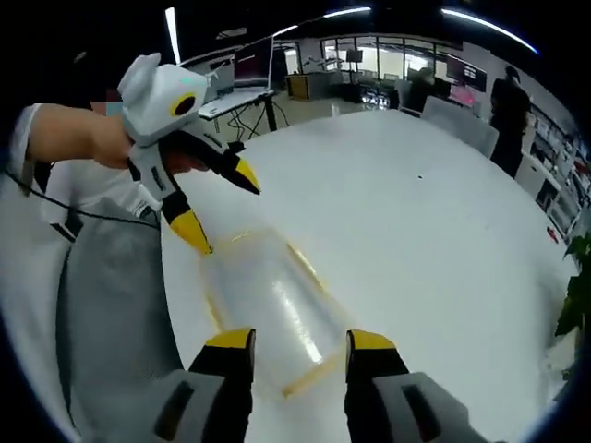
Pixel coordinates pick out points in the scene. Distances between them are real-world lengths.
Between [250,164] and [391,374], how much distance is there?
532mm

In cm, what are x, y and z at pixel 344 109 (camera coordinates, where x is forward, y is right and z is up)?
(311.4, 92.4, 240.5)

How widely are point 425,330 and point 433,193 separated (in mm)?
312

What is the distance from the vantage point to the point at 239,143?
22.33 inches

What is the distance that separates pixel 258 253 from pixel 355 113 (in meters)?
0.83

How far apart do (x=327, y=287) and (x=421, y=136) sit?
730 millimetres

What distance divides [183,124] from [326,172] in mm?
339

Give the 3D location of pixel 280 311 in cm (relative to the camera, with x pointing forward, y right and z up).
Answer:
(24.0, -2.2, -10.1)

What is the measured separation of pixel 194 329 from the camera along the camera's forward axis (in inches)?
8.91

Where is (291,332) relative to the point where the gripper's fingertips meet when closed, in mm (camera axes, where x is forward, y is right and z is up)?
(92, -18, -67)

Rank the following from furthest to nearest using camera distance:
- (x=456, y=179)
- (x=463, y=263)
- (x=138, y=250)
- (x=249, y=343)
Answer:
(x=456, y=179) > (x=138, y=250) > (x=463, y=263) > (x=249, y=343)

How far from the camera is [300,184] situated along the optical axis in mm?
411

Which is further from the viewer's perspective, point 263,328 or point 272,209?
point 272,209

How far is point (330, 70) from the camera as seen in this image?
11.095 feet

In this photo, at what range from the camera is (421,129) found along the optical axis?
2.100ft

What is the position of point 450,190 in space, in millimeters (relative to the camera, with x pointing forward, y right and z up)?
(362, 378, 108)

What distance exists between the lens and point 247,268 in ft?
0.94

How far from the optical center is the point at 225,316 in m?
0.24

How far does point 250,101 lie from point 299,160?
13.77 inches

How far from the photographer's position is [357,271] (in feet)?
0.87

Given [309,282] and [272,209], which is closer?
[309,282]

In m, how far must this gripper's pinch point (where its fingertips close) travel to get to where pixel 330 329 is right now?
0.11

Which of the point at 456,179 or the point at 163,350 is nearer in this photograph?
the point at 163,350

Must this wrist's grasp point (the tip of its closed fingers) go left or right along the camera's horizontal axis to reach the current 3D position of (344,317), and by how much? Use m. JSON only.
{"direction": "right", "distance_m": 0.049}

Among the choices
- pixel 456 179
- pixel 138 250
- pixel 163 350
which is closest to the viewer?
pixel 163 350

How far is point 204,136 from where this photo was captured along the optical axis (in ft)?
0.57

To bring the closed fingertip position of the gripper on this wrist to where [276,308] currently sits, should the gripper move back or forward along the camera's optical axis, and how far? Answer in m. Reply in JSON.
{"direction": "forward", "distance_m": 0.114}
